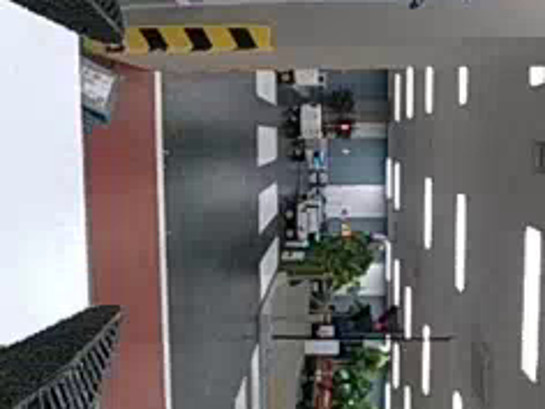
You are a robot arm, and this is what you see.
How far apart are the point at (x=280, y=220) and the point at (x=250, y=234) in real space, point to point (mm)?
2943mm

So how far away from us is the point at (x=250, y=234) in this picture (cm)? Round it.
642cm

